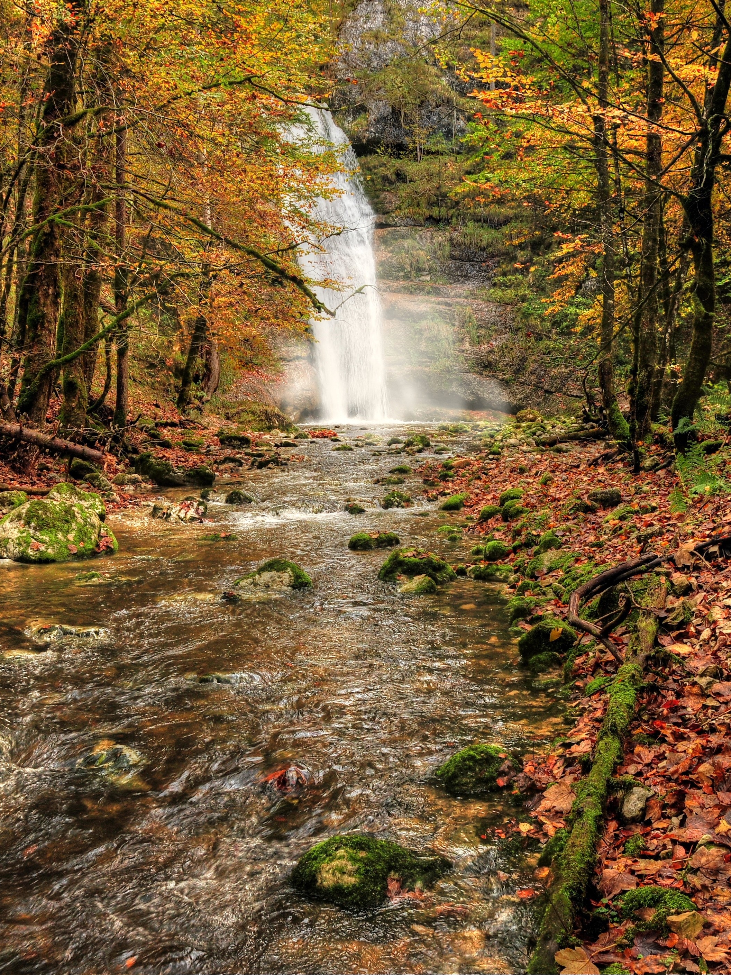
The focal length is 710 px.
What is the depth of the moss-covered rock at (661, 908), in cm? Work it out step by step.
Edge pixels: (618, 907), (697, 907)
Actual size ≈ 31.6 cm
Size in pixels = 697 - 618 = 79 px
Distance = focal length × actual size / size in pixels = 710 × 31.6 / 79 = 284.0 cm
